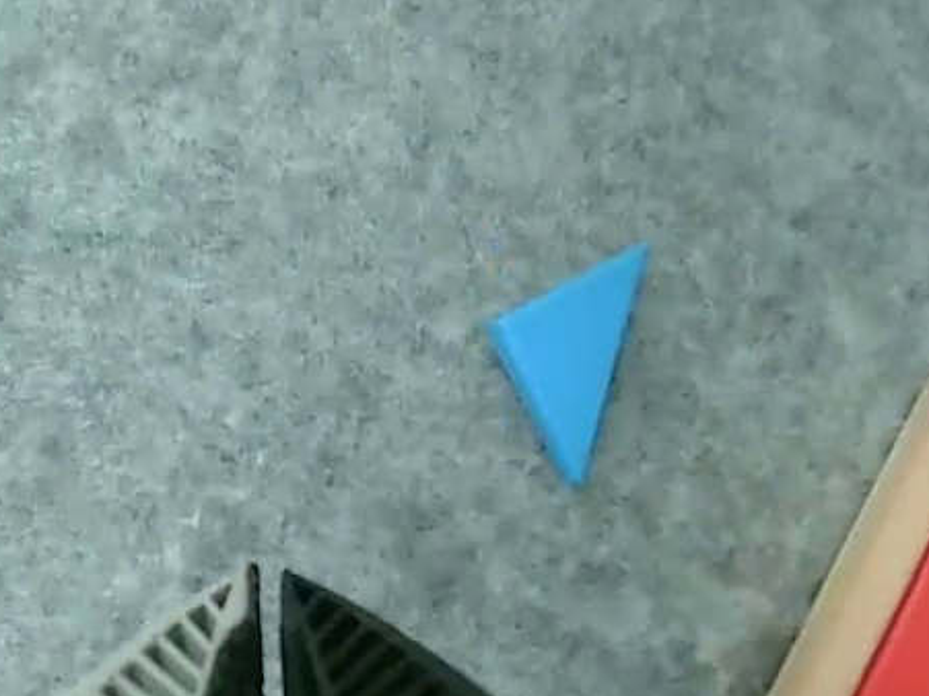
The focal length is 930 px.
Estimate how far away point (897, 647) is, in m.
0.18
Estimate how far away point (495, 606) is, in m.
0.18
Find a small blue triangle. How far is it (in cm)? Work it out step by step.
Location: (571, 353)
Opposite edges: (486, 329), (617, 366)
Size in pixels = sqrt((617 - 486)**2 + (366 - 329)**2) = 136 px
Actual size ~ 2.6 cm
Depth = focal length * actual size / size in pixels = 930 * 2.6 / 136 = 17.8 cm
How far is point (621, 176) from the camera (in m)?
0.19
